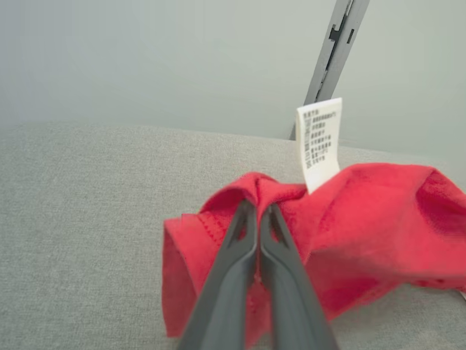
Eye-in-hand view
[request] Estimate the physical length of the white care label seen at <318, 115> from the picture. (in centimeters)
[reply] About 3.2 cm
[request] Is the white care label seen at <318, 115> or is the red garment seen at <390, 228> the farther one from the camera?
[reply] The red garment
